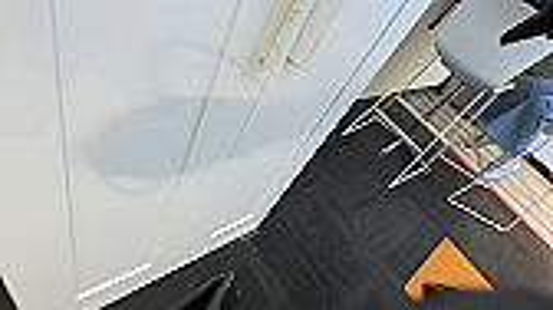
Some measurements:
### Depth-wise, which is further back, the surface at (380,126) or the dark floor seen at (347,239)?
surface at (380,126)

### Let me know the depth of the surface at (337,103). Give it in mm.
763

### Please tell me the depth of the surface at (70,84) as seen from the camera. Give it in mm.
315

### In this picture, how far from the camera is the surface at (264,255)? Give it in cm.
126.7

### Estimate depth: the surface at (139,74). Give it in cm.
35.8

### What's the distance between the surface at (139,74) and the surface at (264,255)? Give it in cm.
104.7

